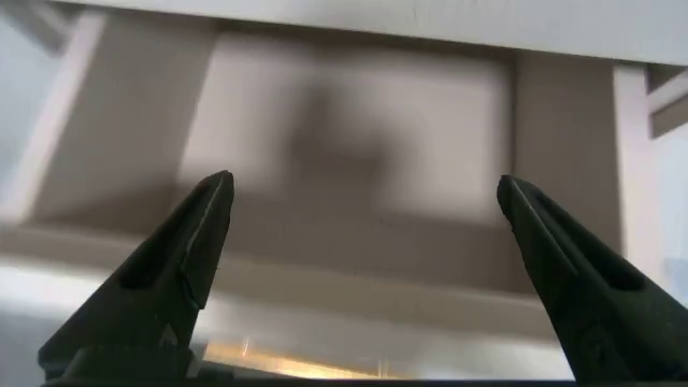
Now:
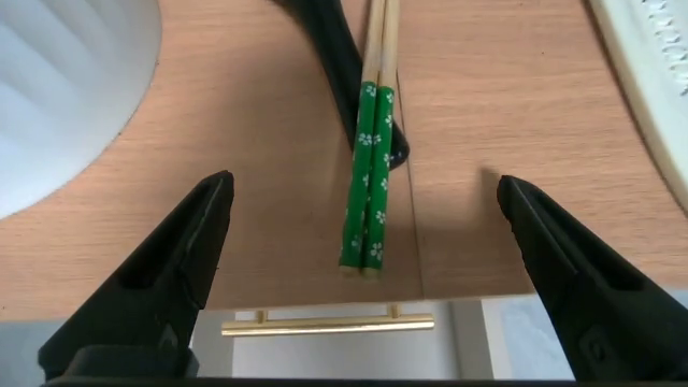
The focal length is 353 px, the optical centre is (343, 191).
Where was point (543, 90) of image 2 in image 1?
out of view
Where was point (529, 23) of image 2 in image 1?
out of view
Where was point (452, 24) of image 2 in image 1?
out of view
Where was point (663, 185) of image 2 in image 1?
out of view
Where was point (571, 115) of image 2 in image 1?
out of view
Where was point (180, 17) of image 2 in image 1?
out of view
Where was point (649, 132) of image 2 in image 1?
out of view
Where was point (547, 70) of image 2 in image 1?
out of view
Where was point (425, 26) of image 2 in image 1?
out of view
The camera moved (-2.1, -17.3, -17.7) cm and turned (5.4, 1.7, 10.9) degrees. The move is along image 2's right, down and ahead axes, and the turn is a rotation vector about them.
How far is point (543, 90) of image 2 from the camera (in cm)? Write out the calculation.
Same point in image 1: out of view, so can't triangulate
Estimated depth ≈ 17.8 cm
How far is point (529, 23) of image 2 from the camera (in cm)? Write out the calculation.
Same point in image 1: out of view, so can't triangulate
Estimated depth ≈ 19.3 cm
